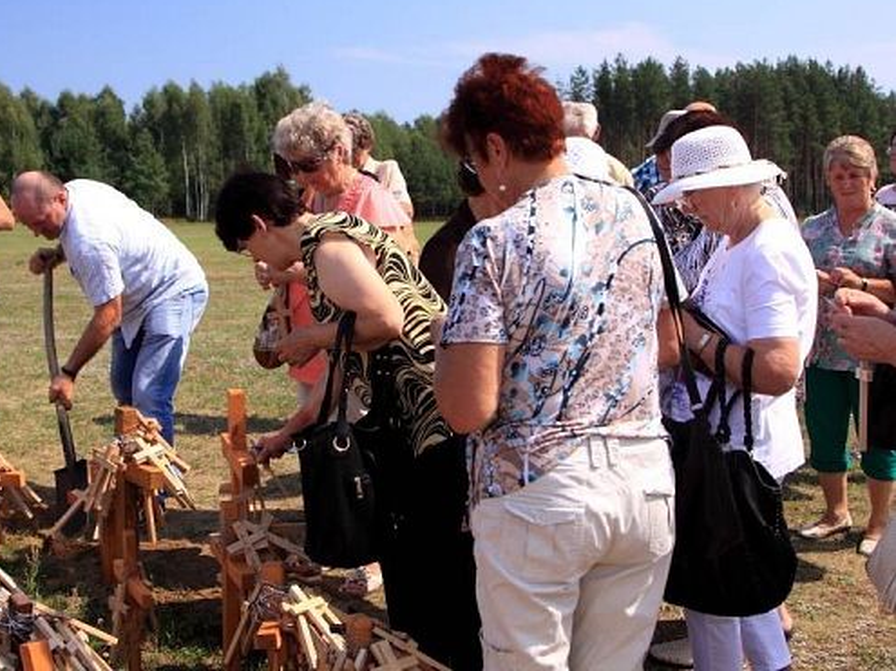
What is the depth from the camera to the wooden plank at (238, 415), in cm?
394.7
